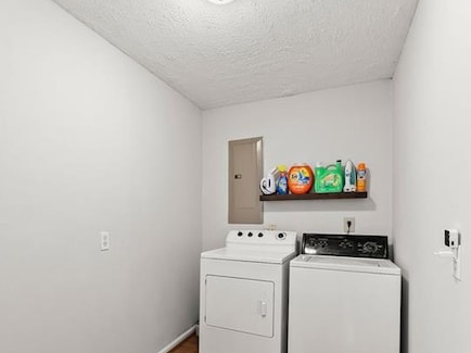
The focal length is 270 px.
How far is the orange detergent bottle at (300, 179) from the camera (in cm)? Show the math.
Edge pixels: (300, 164), (300, 194)
Actual size ≈ 28.5 cm
Size in pixels = 194 - 164 = 30 px
Depth = focal length * actual size / size in pixels = 270 * 28.5 / 30 = 256.5 cm
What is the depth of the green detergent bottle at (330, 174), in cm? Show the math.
Edge pixels: (336, 160), (336, 193)
Actual size ≈ 29.0 cm
Size in pixels = 193 - 160 = 33 px
Depth = focal length * actual size / size in pixels = 270 * 29.0 / 33 = 237.3 cm
